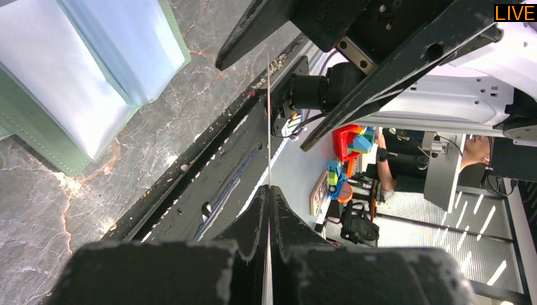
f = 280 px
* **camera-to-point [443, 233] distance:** 164.2 inches
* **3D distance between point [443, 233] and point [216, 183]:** 189.6 inches
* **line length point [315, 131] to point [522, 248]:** 204.3 inches
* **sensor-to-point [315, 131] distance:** 6.0 inches
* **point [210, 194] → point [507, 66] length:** 14.1 inches
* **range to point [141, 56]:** 8.7 inches
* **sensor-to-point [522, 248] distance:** 149.1 inches
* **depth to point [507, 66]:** 11.2 inches
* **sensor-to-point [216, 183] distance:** 14.0 inches
